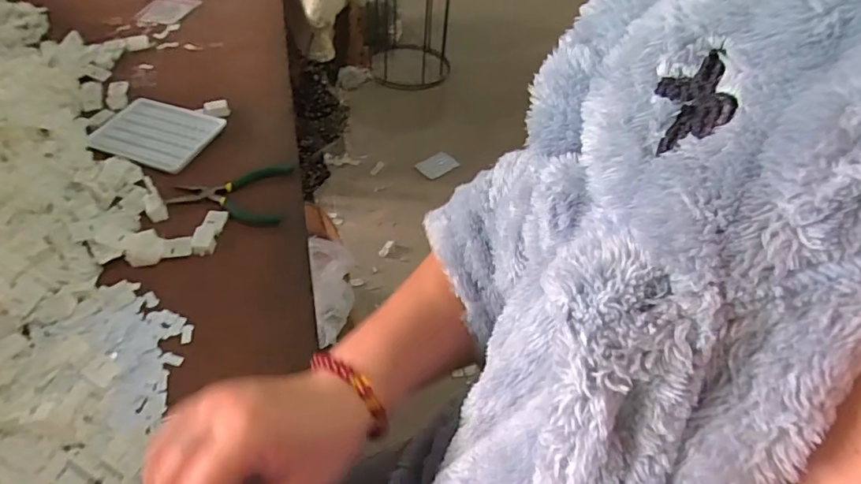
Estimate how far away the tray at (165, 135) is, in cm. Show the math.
Edge pixels: (87, 144), (226, 121)
Real size across the line of sight ≈ 16.1 cm
Size in the image = √((226 - 87)² + (144 - 121)²) = 141 px
Focal length ≈ 510 px
Distance from the camera = focal length × real size / size in the image = 510 × 16.1 / 141 = 58.2 cm
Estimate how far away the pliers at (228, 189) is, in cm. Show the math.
Edge pixels: (165, 201), (295, 169)
Real size across the line of sight ≈ 13.8 cm
Size in the image = √((295 - 165)² + (201 - 169)²) = 134 px
Distance from the camera = focal length × real size / size in the image = 510 × 13.8 / 134 = 52.5 cm
